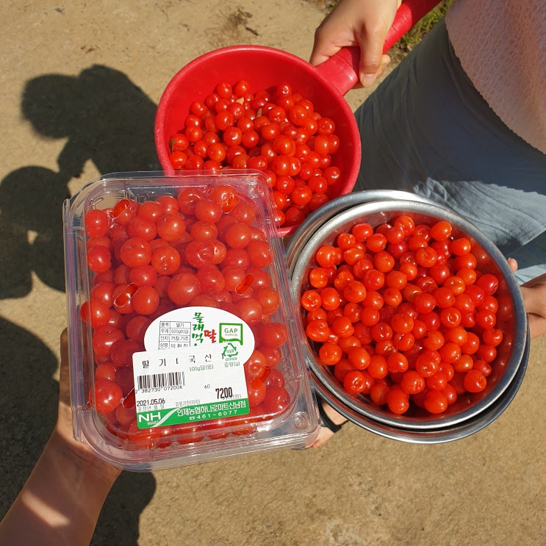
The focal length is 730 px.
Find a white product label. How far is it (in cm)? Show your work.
Location: (192, 367)
Edge pixels: (137, 423), (240, 319)
Apparent size = sqrt((240 - 137)^2 + (423 - 319)^2) = 146 px
Real size ≈ 9.2 cm
Distance from the camera = focal length * real size / apparent size = 730 * 9.2 / 146 = 46.0 cm
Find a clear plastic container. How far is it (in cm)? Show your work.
Location: (183, 320)
Edge pixels: (150, 173), (212, 457)
Apparent size = sqrt((212 - 150)^2 + (457 - 173)^2) = 291 px
Real size ≈ 19.0 cm
Distance from the camera = focal length * real size / apparent size = 730 * 19.0 / 291 = 47.7 cm
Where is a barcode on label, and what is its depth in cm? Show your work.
Location: (160, 380)
Edge pixels: (137, 382), (183, 378)
Apparent size = sqrt((183 - 137)^2 + (382 - 378)^2) = 46 px
Real size ≈ 2.9 cm
Distance from the camera = focal length * real size / apparent size = 730 * 2.9 / 46 = 46.0 cm
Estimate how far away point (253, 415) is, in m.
0.474
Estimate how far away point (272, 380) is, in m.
0.485
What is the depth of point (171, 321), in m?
0.465
